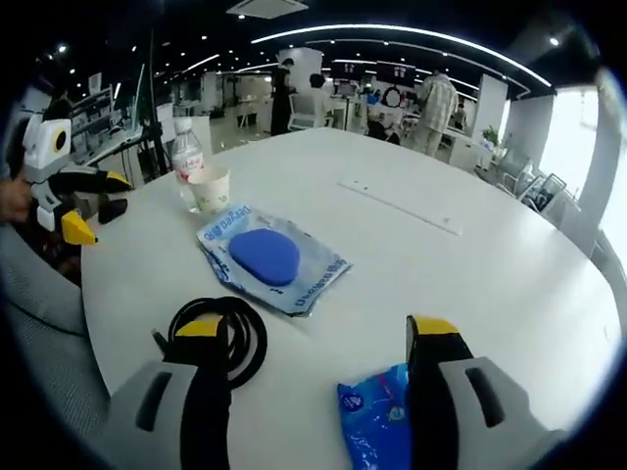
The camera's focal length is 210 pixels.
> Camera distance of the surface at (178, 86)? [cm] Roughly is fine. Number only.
341
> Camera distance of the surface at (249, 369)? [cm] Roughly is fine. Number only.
16
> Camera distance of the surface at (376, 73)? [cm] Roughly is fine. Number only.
239
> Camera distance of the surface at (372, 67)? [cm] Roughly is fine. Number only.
240
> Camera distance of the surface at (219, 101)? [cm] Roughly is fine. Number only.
438
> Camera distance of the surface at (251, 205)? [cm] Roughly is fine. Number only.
38
